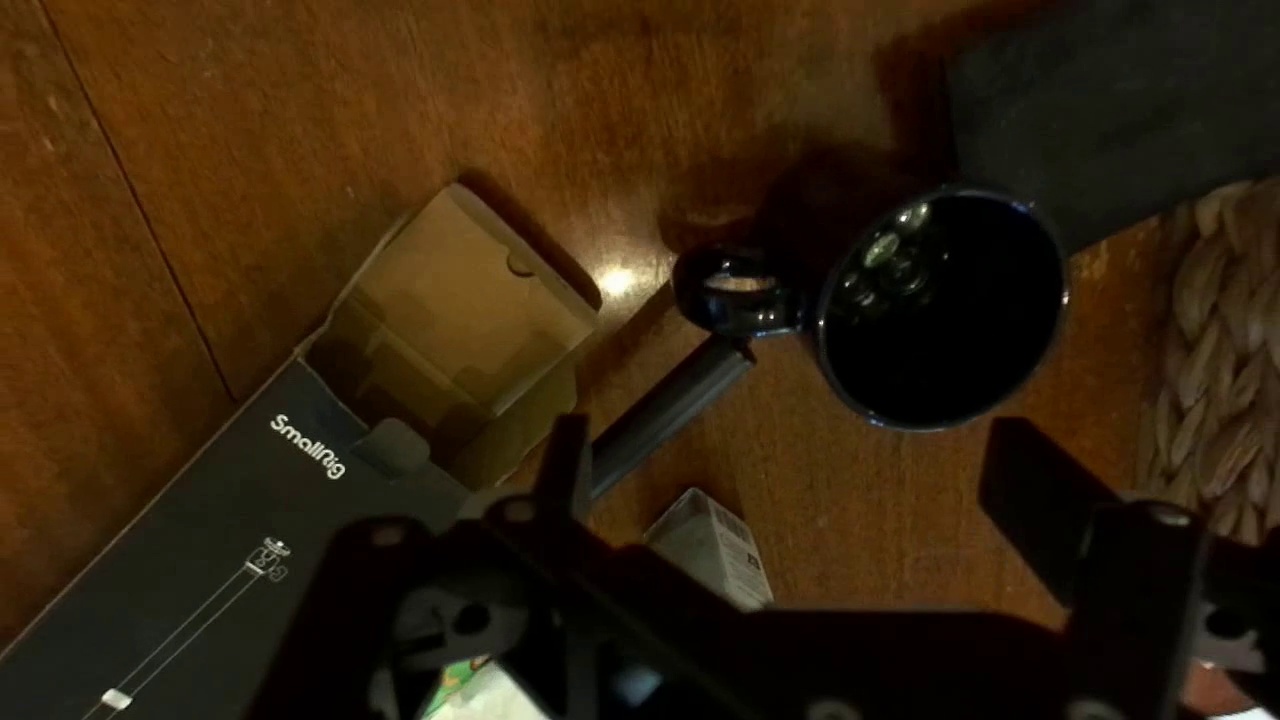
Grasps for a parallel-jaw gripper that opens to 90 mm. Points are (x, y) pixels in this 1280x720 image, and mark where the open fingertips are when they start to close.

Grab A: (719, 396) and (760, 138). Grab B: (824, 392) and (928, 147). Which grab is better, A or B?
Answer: B

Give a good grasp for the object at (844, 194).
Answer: [[808, 380], [966, 158]]

